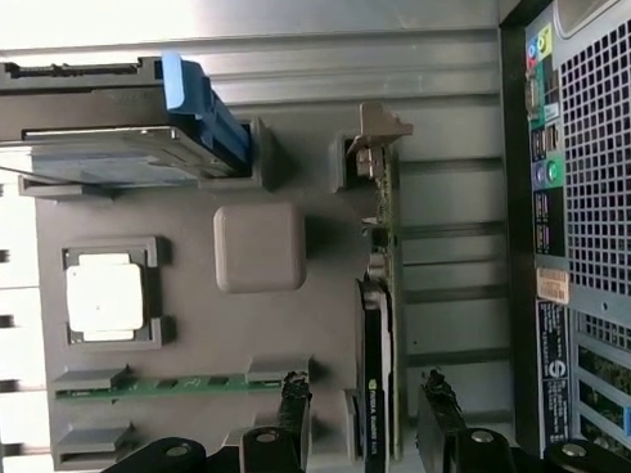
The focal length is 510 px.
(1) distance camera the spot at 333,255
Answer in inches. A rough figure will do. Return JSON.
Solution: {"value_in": 12}
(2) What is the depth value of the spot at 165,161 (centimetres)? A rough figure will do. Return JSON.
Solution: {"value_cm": 21}
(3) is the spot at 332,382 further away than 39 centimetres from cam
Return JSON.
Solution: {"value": false}
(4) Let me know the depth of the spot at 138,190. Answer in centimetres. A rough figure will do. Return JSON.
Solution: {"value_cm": 30}
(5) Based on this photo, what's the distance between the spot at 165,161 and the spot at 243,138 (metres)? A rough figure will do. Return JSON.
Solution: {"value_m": 0.06}
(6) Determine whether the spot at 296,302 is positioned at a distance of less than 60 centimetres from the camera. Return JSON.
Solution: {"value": true}
